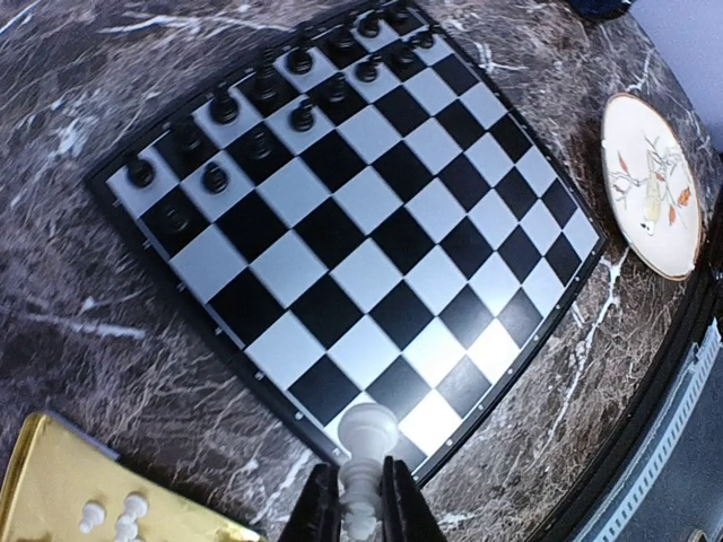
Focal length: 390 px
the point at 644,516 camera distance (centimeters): 28.6
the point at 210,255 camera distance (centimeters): 20.4
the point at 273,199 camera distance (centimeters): 21.6
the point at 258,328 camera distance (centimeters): 20.6
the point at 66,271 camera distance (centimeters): 19.5
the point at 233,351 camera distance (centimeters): 20.1
